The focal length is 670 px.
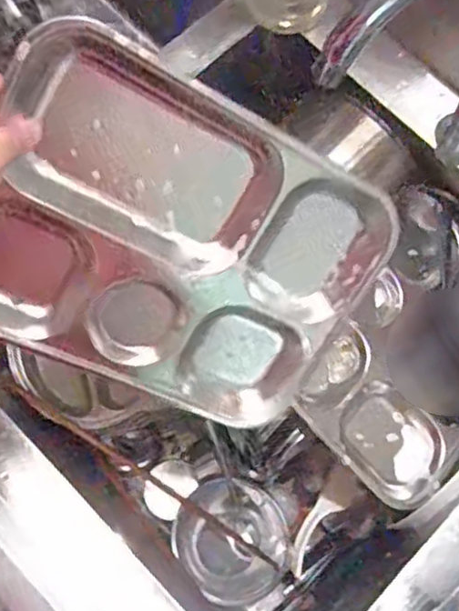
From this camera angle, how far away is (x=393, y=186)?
2.472ft

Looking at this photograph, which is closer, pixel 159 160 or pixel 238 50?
pixel 159 160

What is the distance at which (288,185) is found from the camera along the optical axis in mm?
496

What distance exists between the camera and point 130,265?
51.7 cm

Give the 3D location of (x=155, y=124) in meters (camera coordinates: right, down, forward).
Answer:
(-0.051, -0.127, 0.477)

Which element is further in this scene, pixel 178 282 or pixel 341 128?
pixel 341 128

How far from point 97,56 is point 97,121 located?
0.04 m

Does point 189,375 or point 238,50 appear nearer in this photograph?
point 189,375

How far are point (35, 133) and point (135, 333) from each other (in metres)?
0.17

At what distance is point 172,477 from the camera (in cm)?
81.8

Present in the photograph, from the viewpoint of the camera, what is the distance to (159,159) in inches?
19.32

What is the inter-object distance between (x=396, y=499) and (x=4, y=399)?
1.382 feet

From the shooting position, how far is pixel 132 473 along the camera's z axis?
83.7 cm

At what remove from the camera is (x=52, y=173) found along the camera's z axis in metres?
0.47

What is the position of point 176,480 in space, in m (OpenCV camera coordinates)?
(-0.064, 0.211, 0.816)

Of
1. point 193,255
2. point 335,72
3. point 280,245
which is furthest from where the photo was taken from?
point 280,245

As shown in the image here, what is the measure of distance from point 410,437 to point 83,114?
1.450ft

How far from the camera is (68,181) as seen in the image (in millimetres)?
480

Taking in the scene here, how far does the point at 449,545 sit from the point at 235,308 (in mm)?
300

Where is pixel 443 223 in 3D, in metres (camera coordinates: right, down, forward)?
(0.242, -0.093, 0.745)

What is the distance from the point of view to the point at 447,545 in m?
0.60

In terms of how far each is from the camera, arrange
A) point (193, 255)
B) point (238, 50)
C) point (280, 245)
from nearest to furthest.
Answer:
point (193, 255) < point (280, 245) < point (238, 50)

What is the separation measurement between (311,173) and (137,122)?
0.424 ft
